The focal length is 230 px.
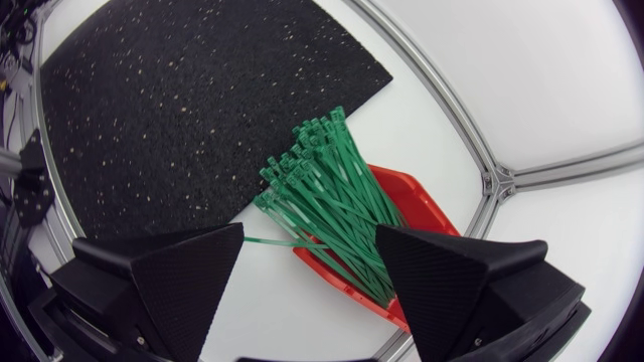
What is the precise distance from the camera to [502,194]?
40.3 centimetres

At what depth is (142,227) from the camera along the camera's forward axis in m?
0.25

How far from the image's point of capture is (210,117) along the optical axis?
296 millimetres

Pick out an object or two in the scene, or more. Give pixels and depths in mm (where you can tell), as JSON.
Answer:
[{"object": "ties", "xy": [325, 193]}, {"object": "red box", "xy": [416, 207], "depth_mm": 259}]

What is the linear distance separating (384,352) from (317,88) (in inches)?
19.14

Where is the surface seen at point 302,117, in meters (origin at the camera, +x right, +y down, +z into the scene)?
(-0.015, -0.077, 0.332)

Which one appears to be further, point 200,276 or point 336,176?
point 336,176

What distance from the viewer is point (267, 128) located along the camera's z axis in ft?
1.04

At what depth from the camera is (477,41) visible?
11.95 inches

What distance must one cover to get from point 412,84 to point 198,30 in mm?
428

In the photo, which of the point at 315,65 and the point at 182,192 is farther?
the point at 315,65

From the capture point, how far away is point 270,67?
33.1 cm

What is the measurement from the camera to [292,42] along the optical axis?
349mm

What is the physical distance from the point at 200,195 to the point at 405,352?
438 millimetres

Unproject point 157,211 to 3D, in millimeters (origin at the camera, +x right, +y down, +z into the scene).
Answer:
(-212, 58, 257)

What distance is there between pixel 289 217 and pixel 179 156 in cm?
17.6

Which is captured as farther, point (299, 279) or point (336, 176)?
point (299, 279)

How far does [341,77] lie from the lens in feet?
1.19
